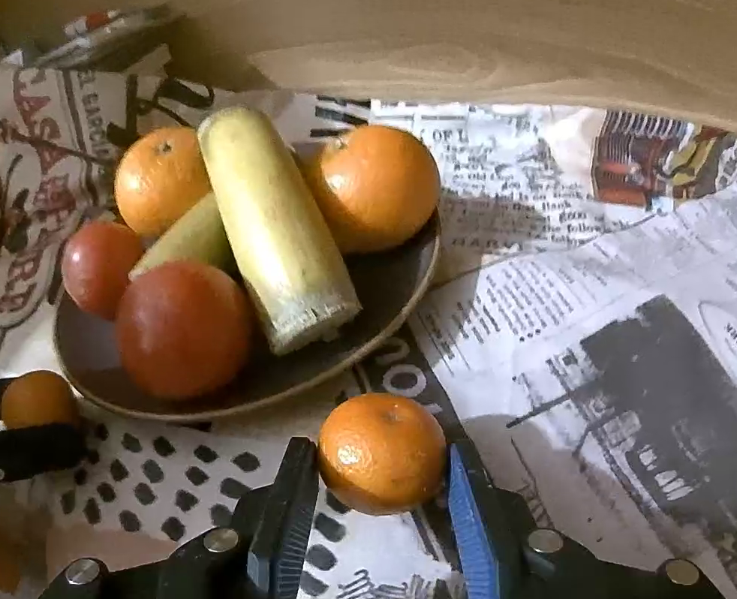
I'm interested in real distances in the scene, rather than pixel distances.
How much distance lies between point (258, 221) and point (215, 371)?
0.055 m

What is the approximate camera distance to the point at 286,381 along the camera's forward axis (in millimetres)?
152

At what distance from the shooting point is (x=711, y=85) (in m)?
0.224

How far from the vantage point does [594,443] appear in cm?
13.9

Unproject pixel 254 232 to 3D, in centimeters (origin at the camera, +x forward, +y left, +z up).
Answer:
(16.0, 4.0, 2.4)

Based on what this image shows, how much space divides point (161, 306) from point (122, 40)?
263mm

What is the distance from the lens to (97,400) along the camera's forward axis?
152 millimetres

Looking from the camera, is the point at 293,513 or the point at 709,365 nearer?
the point at 293,513

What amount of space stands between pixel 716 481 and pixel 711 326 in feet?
0.246

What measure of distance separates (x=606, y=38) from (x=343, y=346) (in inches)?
10.23

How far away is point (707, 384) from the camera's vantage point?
0.477ft

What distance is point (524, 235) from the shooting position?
0.229 metres

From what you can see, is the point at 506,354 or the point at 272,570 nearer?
the point at 272,570

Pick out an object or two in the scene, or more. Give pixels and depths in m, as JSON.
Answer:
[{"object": "dark plate", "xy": [392, 295], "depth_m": 0.179}, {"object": "smaller mandarin", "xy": [382, 450], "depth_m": 0.105}, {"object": "wooden back wall", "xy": [504, 10], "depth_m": 0.251}]

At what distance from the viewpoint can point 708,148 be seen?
0.820 ft

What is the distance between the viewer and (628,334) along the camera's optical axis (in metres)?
0.168

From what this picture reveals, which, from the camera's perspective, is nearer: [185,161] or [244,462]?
[244,462]

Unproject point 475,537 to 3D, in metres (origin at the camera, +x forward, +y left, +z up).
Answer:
(0.079, -0.021, -0.045)
